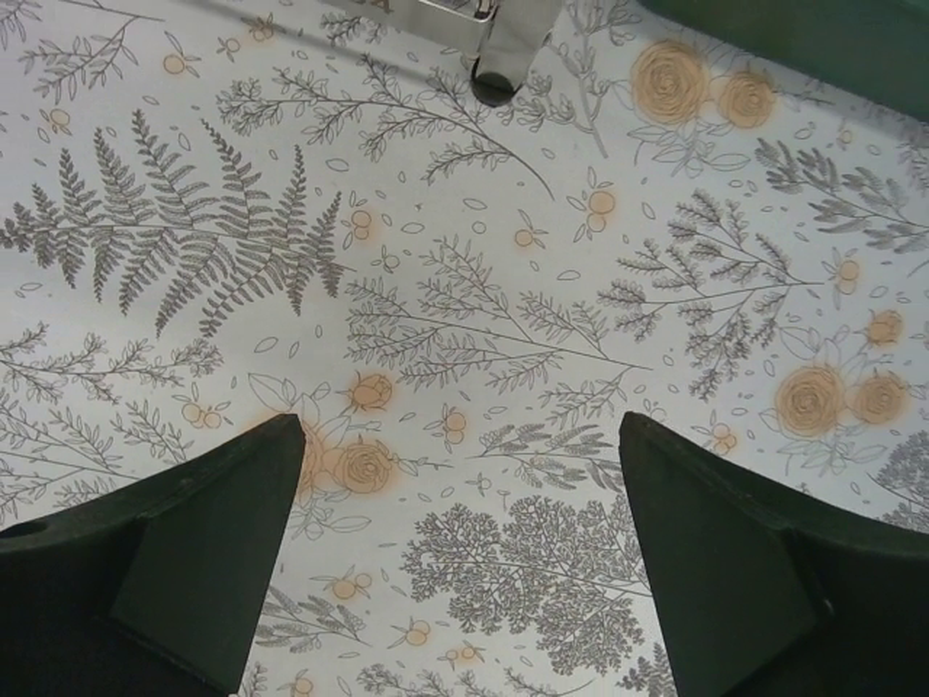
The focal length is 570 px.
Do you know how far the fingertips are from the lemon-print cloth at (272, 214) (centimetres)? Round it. Roughly 17 centimetres.
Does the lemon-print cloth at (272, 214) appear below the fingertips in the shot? No.
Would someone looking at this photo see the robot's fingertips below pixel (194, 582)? No.
